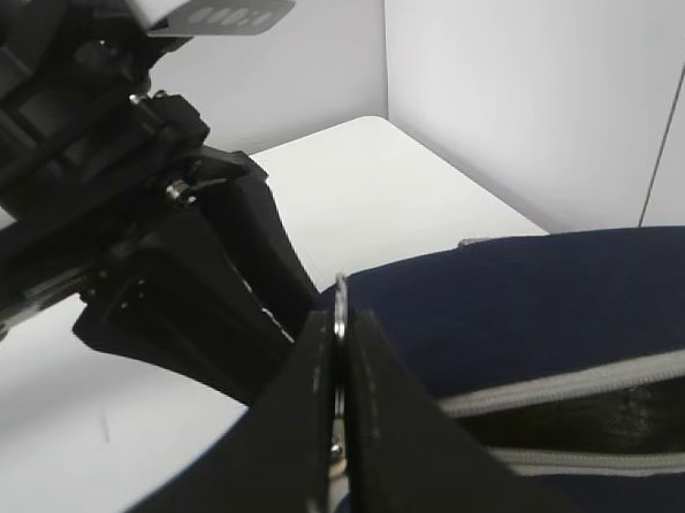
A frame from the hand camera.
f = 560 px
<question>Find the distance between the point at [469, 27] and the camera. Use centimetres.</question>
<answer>61.2 cm</answer>
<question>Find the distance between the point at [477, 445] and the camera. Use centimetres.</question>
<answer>7.3 cm</answer>
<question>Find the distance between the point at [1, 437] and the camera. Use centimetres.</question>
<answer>46.5 cm</answer>
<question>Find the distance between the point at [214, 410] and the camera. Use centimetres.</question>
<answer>45.6 cm</answer>
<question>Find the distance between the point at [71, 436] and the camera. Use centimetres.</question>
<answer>45.6 cm</answer>
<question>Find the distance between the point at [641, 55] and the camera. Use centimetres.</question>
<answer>44.8 cm</answer>
